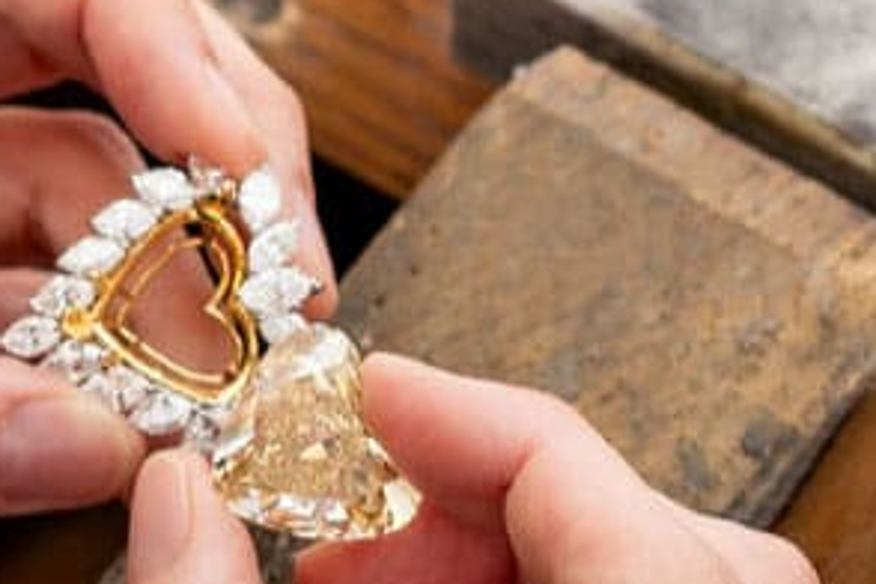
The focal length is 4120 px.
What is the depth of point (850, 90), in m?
0.447
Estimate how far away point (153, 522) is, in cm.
39.4
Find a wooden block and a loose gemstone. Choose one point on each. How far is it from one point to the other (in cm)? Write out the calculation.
Wooden block: at (695, 320), depth ~ 43.2 cm
Loose gemstone: at (308, 448), depth ~ 40.9 cm
Gap in the image plane ~ 4.3 cm
Depth gap = 43.2 - 40.9 = 2.3 cm
Distance = sqrt(gap in the image plane**2 + depth gap**2) = sqrt(4.3**2 + 2.3**2) = 4.9 cm
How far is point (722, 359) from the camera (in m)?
0.429
